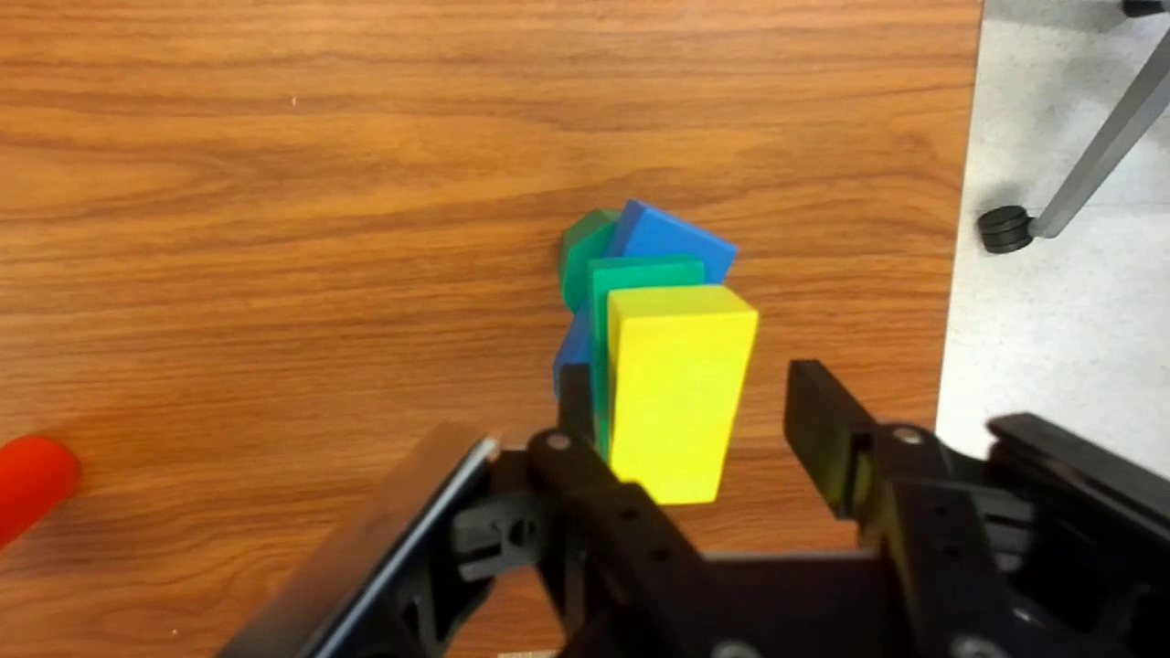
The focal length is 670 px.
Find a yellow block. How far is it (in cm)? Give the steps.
Position in the image: (680, 325)
Opposite edges: (611, 395), (739, 394)
Apparent span = sqrt((739 - 611)**2 + (395 - 394)**2) = 128 px
Physical span ~ 3.1 cm
Depth = focal length * physical span / apparent span = 670 * 3.1 / 128 = 16.2 cm
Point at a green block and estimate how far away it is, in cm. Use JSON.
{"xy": [587, 236], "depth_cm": 21.4}
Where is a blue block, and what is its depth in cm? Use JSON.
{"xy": [652, 234], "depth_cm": 18.0}
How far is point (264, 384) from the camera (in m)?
0.258
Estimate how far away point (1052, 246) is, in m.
1.036
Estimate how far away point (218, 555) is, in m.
0.278
